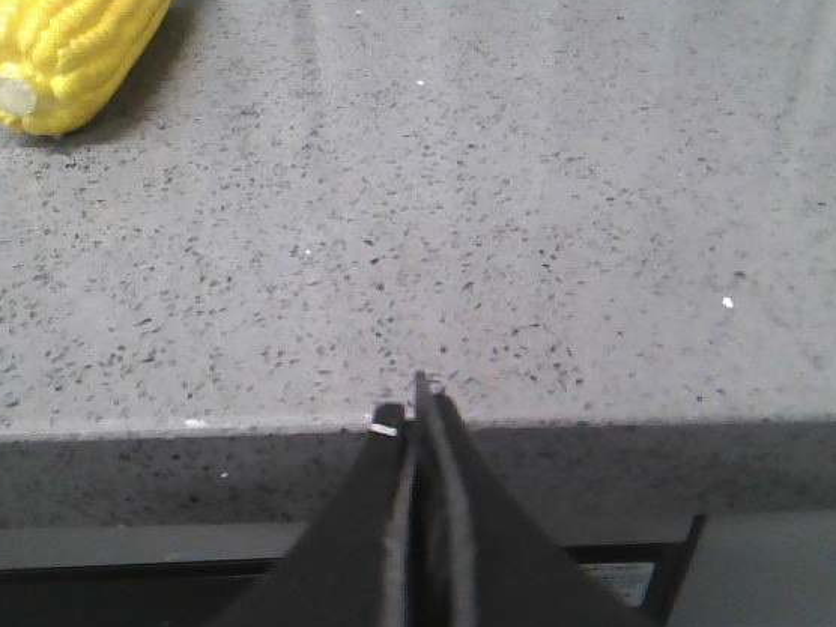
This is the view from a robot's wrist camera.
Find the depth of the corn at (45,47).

24.1 cm

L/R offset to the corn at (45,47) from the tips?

left 12.0 cm

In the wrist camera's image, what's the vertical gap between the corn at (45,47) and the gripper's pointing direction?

up 4.9 cm

